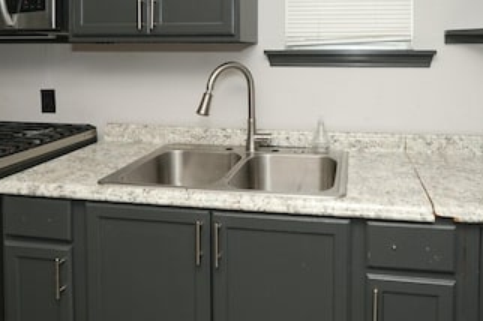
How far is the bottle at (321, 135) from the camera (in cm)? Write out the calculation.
Edge pixels: (322, 118), (322, 152)
Physical span ≈ 14.1 cm
Span in the image = 152 − 118 = 34 px
Focal length ≈ 530 px
Depth = focal length × physical span ÷ span in the image = 530 × 14.1 ÷ 34 = 219.8 cm
